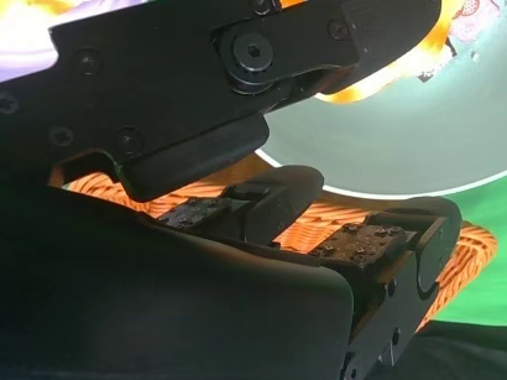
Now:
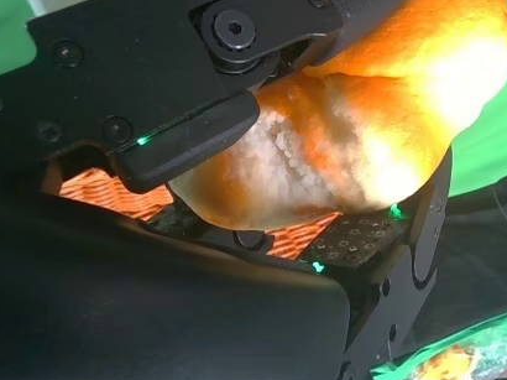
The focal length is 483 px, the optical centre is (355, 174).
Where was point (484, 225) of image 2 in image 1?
[496, 366]
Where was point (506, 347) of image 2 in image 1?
out of view
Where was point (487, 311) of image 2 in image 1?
out of view
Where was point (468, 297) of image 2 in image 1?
out of view
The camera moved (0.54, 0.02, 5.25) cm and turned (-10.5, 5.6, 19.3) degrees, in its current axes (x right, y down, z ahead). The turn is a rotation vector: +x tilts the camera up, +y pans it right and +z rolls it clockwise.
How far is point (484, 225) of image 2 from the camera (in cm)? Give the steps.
Match in image 1: (496, 366)
Lens distortion: small
Corrected for the turn = (496, 366) rotated by (10.5, -5.6, -19.3) degrees = (479, 223)
Shift in x = 479 - 484 = -5 px, too small to triangulate
Depth ~ 106.5 cm
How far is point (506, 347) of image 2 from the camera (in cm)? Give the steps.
Match in image 1: out of view, so can't triangulate
Depth ~ 95.3 cm
